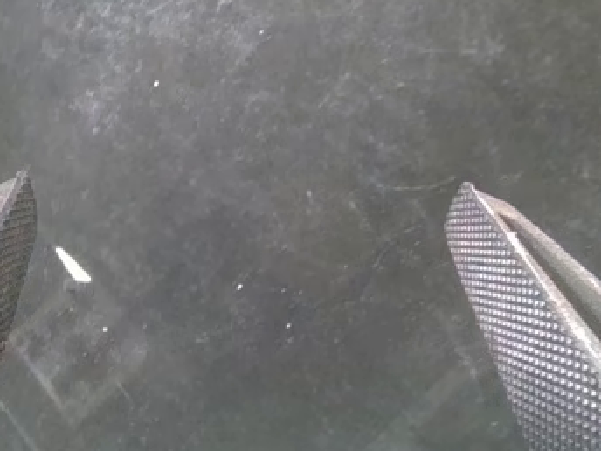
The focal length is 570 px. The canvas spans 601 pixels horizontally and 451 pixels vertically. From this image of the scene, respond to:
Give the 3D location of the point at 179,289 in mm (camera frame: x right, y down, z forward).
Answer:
(-50, 26, 228)

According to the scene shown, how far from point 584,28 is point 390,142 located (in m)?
0.08

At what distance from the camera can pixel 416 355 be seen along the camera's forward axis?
21.3 centimetres

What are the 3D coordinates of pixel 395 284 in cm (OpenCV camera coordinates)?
(3.4, 2.2, 21.9)

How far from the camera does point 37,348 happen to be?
0.23m

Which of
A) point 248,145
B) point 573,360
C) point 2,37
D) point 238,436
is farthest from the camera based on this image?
point 2,37

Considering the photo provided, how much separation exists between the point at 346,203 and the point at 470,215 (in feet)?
0.34

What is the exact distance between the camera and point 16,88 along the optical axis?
25.3cm

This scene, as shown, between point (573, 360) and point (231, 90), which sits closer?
point (573, 360)

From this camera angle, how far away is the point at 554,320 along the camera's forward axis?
97 millimetres

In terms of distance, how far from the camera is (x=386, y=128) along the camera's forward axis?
230 millimetres

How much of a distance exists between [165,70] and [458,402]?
177 mm

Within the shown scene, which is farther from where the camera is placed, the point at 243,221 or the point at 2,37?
the point at 2,37

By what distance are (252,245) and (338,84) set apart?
2.89 inches

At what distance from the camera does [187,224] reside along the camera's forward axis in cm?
23.2

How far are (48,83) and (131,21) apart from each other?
1.92 inches

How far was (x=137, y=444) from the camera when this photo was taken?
218 millimetres

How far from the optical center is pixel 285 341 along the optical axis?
22.0cm

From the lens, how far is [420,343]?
0.702ft

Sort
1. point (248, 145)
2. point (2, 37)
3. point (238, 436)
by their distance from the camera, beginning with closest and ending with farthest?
point (238, 436) → point (248, 145) → point (2, 37)

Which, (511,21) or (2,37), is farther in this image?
(2,37)

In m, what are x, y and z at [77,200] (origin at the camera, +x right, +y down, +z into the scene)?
(-0.098, -0.011, 0.239)

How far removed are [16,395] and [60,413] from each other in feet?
0.07
